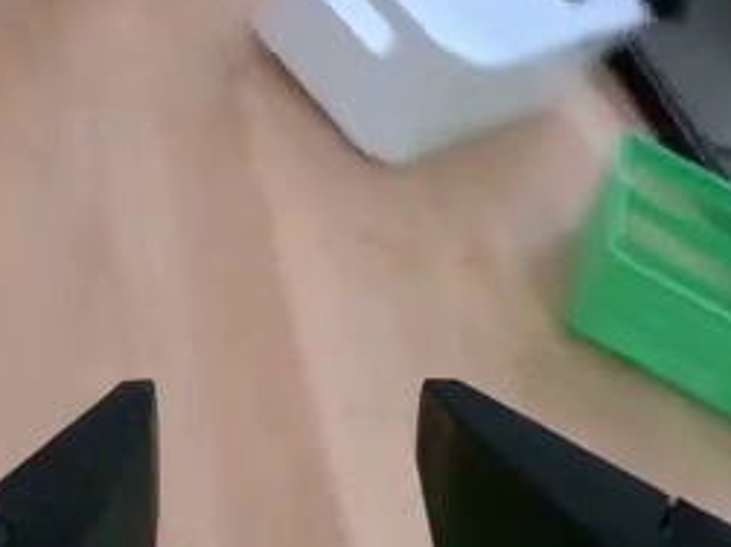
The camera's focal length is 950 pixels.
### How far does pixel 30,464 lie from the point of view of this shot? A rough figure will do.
It's 8 centimeters away.

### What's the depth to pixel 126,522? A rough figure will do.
8 centimeters, roughly.

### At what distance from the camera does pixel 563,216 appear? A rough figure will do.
Close to 54 centimeters.

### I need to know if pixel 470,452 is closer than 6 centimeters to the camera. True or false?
false

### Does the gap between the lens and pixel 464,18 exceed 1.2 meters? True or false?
false

